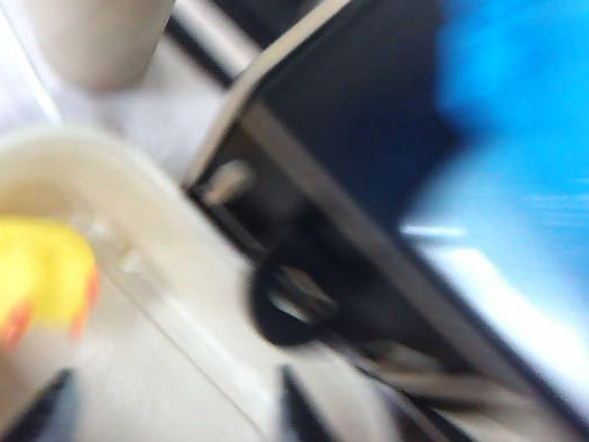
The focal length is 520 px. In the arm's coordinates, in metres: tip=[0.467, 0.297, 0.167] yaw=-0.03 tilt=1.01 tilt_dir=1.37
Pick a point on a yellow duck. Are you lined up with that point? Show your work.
Yellow duck: pixel (21, 272)
Spot straight below the gripper: (129, 394)
Offset right in the image ≈ -0.042 m
Offset up in the image ≈ 0.034 m
Image right, in the arm's axes = (cos(yaw), sin(yaw)) = (cos(-0.03), sin(-0.03)) = (1.000, -0.030)
Image up, in the arm's axes = (-sin(yaw), cos(yaw)) = (0.030, 1.000)
Move = offset right * image right + offset up * image up = -0.042 * (1.000, -0.030) + 0.034 * (0.030, 1.000) = (-0.041, 0.035) m
Target = tip + move = (0.467, 0.297) + (-0.041, 0.035) = (0.426, 0.332) m
Distance to move = sqrt((-0.041)^2 + 0.035^2) = 0.054 m
Lined up (within 0.02 m)? 0.054 >= 0.02, so no
